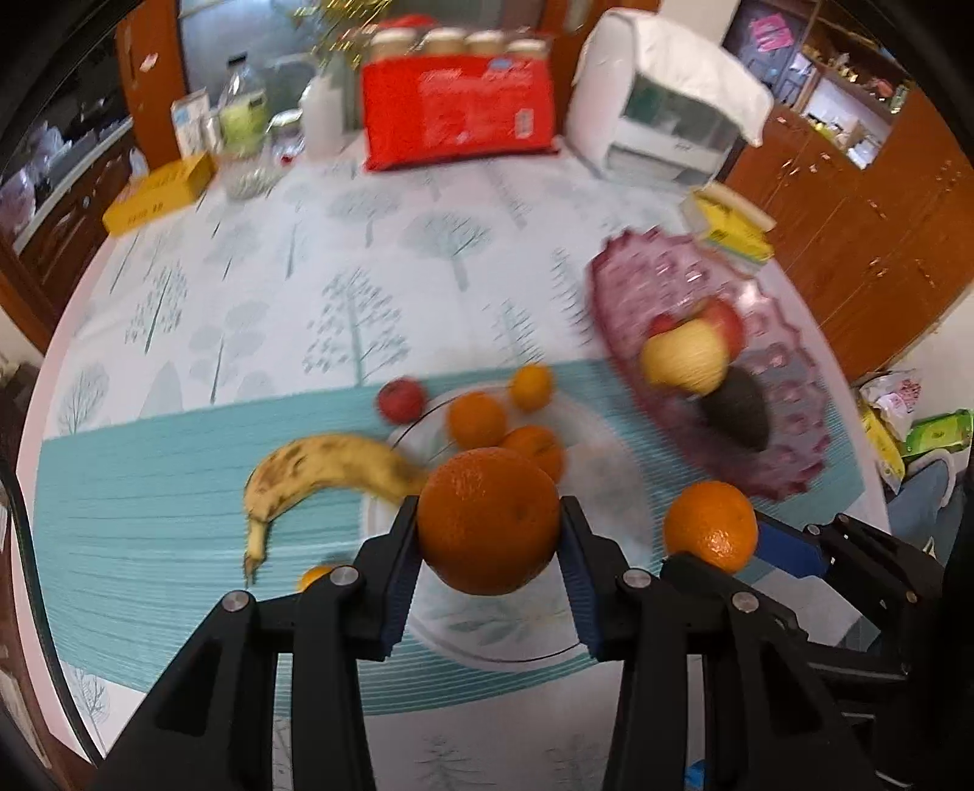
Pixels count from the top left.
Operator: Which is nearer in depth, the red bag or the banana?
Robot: banana
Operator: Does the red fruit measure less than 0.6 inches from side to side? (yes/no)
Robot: no
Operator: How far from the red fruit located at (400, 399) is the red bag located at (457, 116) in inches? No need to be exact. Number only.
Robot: 15
